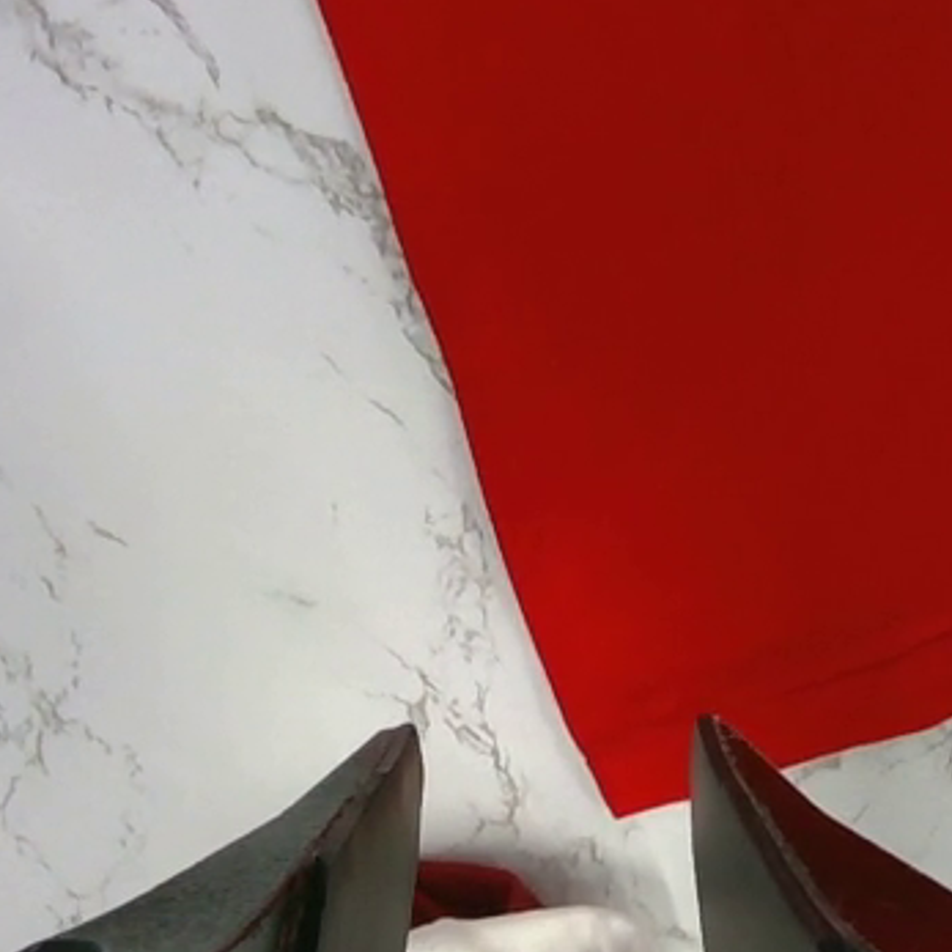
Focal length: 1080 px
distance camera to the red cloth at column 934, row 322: 8.3 in.
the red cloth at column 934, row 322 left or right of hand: Right.
